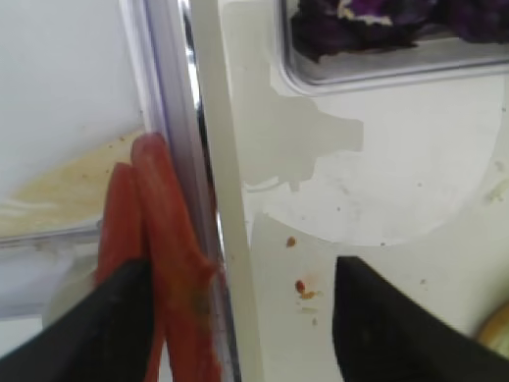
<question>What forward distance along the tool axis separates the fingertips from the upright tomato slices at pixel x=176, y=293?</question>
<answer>0.016 m</answer>
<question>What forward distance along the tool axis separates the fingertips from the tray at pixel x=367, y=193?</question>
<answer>0.065 m</answer>
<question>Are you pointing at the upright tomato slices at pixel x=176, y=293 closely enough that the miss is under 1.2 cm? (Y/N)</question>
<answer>N</answer>
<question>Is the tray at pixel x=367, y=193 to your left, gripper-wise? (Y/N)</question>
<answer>N</answer>
